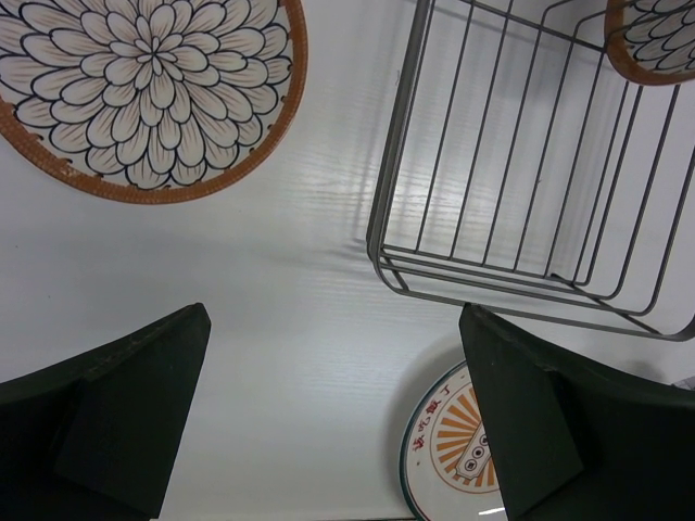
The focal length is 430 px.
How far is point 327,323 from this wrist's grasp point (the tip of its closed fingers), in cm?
20.6

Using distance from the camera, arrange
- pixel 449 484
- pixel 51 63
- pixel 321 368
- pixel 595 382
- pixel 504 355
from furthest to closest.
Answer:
pixel 449 484 → pixel 321 368 → pixel 51 63 → pixel 504 355 → pixel 595 382

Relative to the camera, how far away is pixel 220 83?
0.300 m

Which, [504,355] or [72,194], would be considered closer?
[504,355]

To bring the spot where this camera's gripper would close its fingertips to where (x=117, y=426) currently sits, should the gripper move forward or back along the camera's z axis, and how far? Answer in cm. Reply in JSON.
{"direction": "back", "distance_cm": 5.9}

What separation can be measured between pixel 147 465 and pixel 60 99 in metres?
0.275

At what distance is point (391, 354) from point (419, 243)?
9.9 cm

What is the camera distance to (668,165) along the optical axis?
0.398 meters

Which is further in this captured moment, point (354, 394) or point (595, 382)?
point (354, 394)

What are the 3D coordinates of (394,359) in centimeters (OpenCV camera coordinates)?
(3.8, 8.6, 37.0)

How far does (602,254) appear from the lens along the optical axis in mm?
397

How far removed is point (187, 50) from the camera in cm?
29.3

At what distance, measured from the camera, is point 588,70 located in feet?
1.191

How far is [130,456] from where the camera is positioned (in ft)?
0.315

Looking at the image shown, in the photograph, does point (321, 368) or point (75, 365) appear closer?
point (75, 365)

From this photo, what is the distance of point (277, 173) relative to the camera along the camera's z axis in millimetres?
324

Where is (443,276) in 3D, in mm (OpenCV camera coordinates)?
(79, 13, 365)

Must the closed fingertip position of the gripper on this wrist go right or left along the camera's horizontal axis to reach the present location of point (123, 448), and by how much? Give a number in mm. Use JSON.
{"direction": "left", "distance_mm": 43}

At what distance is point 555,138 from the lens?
14.46 inches

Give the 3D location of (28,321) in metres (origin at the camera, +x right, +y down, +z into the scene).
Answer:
(-0.233, 0.044, 0.304)

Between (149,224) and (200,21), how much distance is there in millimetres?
147

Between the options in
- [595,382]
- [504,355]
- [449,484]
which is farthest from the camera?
[449,484]

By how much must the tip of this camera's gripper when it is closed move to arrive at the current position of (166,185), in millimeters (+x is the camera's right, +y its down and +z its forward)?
(-118, -70, 137)

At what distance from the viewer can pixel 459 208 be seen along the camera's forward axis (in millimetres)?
359

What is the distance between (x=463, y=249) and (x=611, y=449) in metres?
0.310

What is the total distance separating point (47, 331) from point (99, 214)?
9.5 cm
